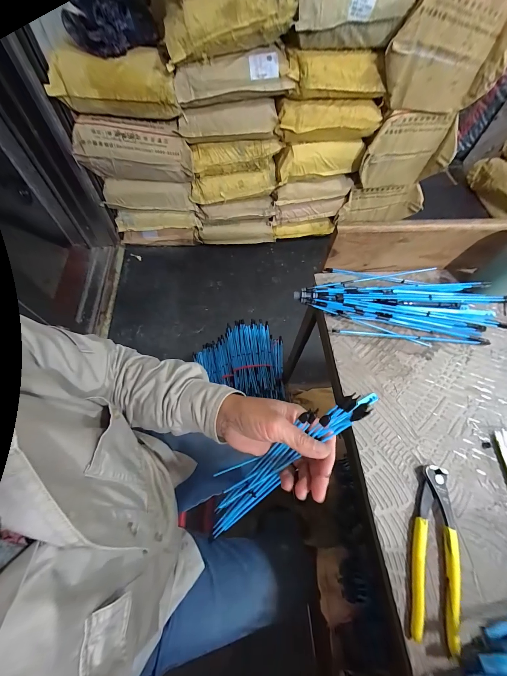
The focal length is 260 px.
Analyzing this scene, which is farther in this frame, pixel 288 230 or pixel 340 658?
pixel 288 230

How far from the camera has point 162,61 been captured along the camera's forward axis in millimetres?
885

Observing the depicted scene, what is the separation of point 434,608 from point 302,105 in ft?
4.568

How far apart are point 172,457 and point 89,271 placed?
4.260 ft

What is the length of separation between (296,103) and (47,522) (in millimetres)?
1392

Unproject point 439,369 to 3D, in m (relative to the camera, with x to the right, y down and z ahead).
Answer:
(0.287, 0.048, 0.406)

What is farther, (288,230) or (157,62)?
(288,230)

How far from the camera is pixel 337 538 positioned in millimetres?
744

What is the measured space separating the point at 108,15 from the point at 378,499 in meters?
1.392

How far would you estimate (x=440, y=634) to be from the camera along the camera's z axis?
26.4cm

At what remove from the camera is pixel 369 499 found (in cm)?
32.1

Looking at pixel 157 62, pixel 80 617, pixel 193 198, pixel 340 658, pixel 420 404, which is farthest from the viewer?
pixel 193 198

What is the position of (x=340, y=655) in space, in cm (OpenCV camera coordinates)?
(22.8, 83.7, 69.2)

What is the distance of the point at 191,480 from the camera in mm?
499

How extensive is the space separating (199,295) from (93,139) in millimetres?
735

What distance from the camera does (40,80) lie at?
0.851m

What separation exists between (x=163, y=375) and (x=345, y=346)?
10.80 inches

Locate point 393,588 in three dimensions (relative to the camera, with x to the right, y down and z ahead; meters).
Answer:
(0.151, 0.270, 0.284)

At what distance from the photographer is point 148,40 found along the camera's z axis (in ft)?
3.095

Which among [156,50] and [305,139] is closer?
[156,50]

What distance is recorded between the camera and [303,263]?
56.86 inches

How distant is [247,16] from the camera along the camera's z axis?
2.465 ft

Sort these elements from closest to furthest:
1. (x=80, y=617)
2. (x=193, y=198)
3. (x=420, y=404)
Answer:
(x=80, y=617) → (x=420, y=404) → (x=193, y=198)
